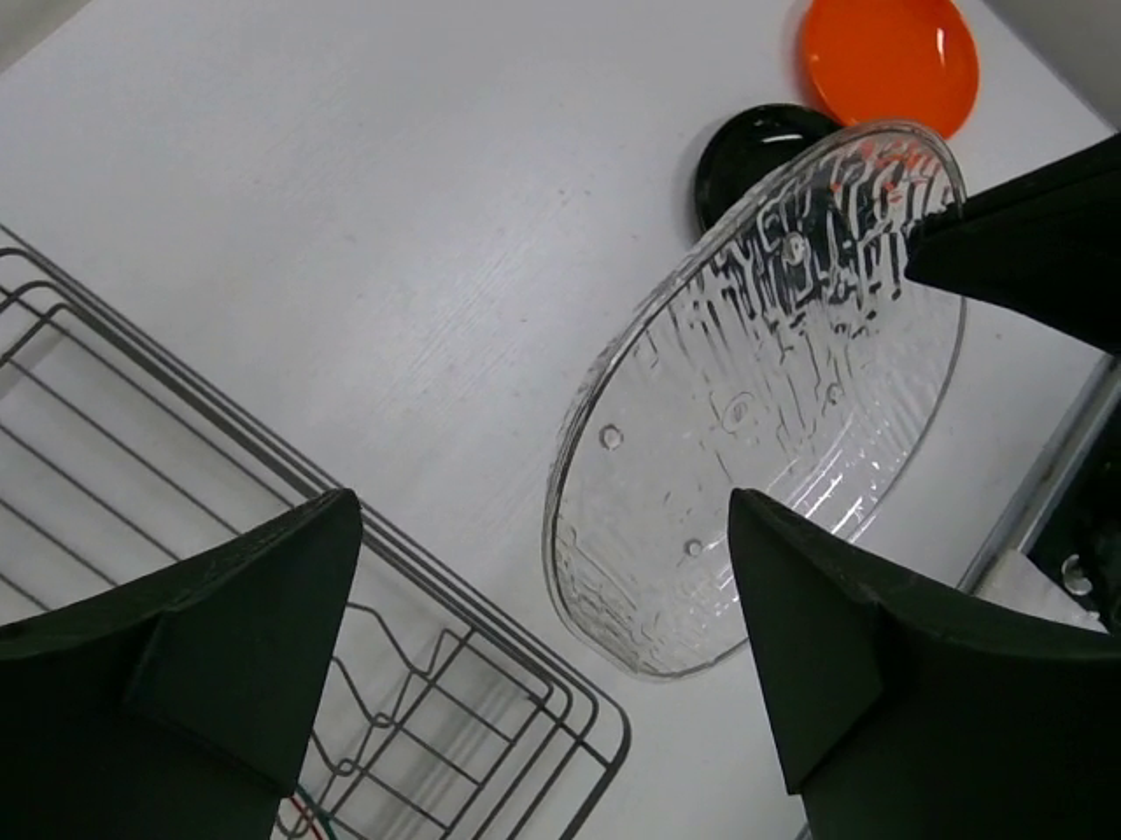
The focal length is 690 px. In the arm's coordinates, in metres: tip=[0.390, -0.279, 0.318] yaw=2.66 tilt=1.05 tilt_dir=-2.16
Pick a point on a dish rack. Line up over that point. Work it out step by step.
Dish rack: pixel (458, 730)
Spot straight below the gripper: (470, 523)
Offset right in the image ~ -0.006 m
Offset up in the image ~ -0.127 m
Image right, in the arm's axes = (cos(yaw), sin(yaw)) = (cos(2.66), sin(2.66)) = (-0.886, 0.463)
Image up, in the arm's axes = (-sin(yaw), cos(yaw)) = (-0.463, -0.886)
Move = offset right * image right + offset up * image up = -0.006 * (-0.886, 0.463) + (-0.127) * (-0.463, -0.886) = (0.064, 0.110) m
Goal = tip + move = (0.390, -0.279) + (0.064, 0.110) = (0.454, -0.169) m
Length of the move = sqrt(0.064**2 + 0.110**2) = 0.127 m
Lined up to begin with (within 0.02 m)? 0.127 >= 0.02, so no
